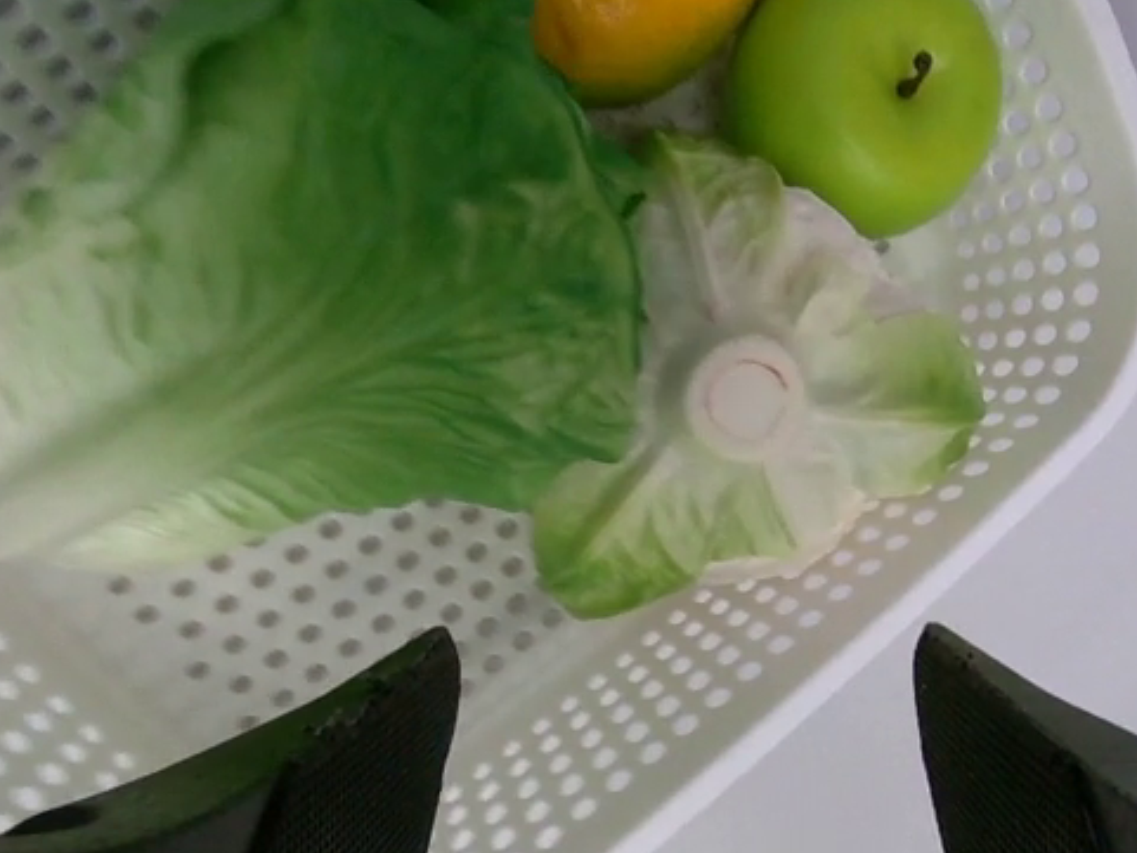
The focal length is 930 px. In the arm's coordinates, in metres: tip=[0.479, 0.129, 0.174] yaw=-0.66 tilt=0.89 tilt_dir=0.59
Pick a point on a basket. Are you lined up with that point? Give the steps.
Basket: at (74, 681)
Where the gripper would land if lowered vertically: (510, 562)
Offset right in the image ≈ -0.120 m
Offset up in the image ≈ -0.028 m
Image right, in the arm's axes = (cos(yaw), sin(yaw)) = (cos(-0.66), sin(-0.66)) = (0.790, -0.613)
Image up, in the arm's axes = (-sin(yaw), cos(yaw)) = (0.613, 0.790)
Move = offset right × image right + offset up × image up = -0.120 × (0.790, -0.613) + (-0.028) × (0.613, 0.790) = (-0.112, 0.051) m
Target = tip + move = (0.479, 0.129) + (-0.112, 0.051) = (0.367, 0.180) m
Length of the move = √((-0.112)² + 0.051²) = 0.123 m
Lined up (within 0.02 m)? 0.123 ≥ 0.02, so no
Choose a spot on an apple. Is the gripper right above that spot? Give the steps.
Apple: at (866, 64)
Where the gripper would land if lowered vertically: (510, 562)
Offset right in the image ≈ 0.087 m
Offset up in the image ≈ 0.138 m
Image right, in the arm's axes = (cos(yaw), sin(yaw)) = (cos(-0.66), sin(-0.66)) = (0.790, -0.613)
Image up, in the arm's axes = (-sin(yaw), cos(yaw)) = (0.613, 0.790)
Move = offset right × image right + offset up × image up = 0.087 × (0.790, -0.613) + 0.138 × (0.613, 0.790) = (0.153, 0.056) m
Target = tip + move = (0.479, 0.129) + (0.153, 0.056) = (0.632, 0.185) m
Length of the move = √(0.153² + 0.056²) = 0.163 m
Lined up (within 0.02 m)? 0.163 ≥ 0.02, so no
